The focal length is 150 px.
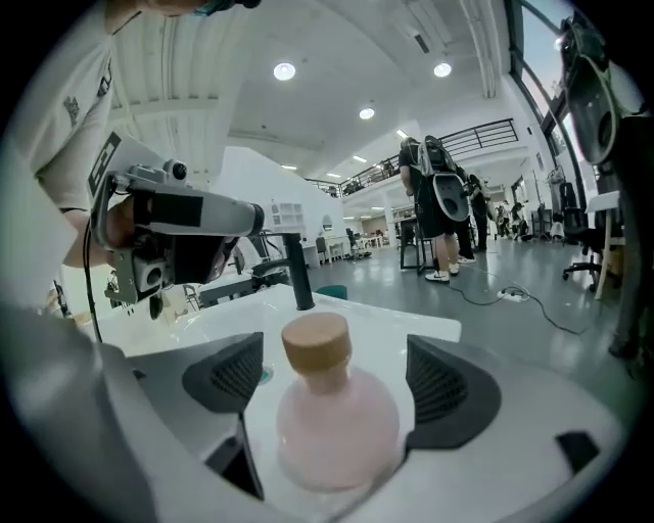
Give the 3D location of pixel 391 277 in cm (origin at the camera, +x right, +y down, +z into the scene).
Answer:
(88.8, 23.2, 211.8)

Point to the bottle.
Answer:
(332, 414)

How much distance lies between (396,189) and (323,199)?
3.040 m

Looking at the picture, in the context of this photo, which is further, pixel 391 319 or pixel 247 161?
pixel 247 161

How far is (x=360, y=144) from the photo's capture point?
20.699ft

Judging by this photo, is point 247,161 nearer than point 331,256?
Yes

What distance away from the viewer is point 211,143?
1.702 metres

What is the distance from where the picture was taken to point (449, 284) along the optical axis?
4.602 feet

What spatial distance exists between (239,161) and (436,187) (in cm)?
431.7

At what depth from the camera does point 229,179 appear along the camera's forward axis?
299.0 cm

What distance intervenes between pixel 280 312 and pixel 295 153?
9.088 m

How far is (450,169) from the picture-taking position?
44.16 inches

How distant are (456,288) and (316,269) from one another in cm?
320.7

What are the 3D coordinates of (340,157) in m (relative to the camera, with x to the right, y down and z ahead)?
(0.581, -5.545, 7.354)

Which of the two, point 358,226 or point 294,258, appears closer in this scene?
point 294,258

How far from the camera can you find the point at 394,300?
1365 millimetres

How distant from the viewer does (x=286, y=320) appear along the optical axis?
0.334m

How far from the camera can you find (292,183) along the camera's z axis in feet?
14.541
